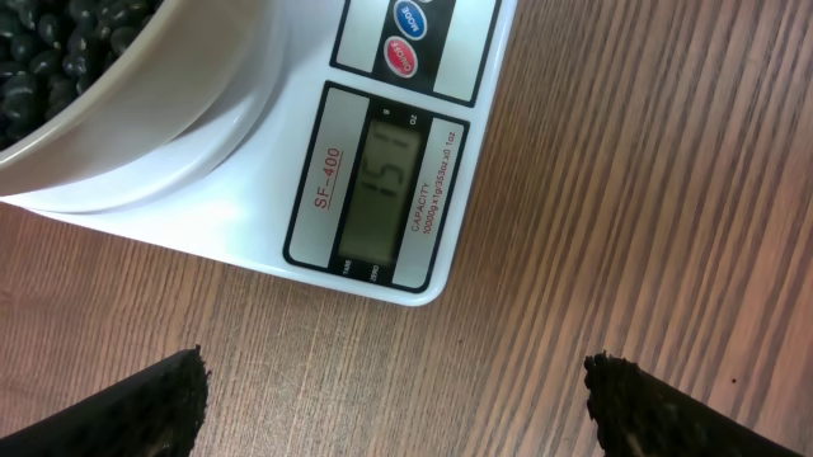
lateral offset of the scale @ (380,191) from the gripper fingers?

1 cm left

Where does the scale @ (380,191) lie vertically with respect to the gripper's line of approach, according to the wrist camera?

2 cm up

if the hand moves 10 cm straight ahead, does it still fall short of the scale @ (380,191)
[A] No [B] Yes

A

